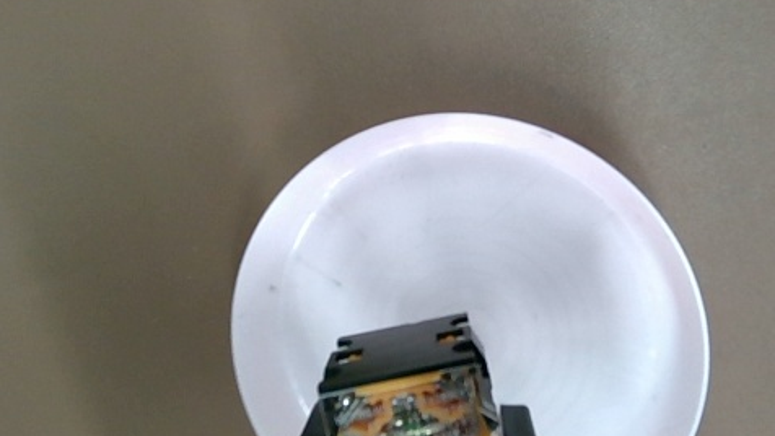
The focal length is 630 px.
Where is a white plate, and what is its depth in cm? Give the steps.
Pixel: (430, 217)
Opposite edges: (241, 267), (705, 334)
Apparent size = √((705 − 241)² + (334 − 267)²) = 469 px
Physical size ≈ 17.7 cm
Distance from the camera = focal length × physical size ÷ apparent size = 630 × 17.7 ÷ 469 = 23.8 cm
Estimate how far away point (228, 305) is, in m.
0.269
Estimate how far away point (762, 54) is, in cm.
22.2
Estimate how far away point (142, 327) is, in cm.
27.6
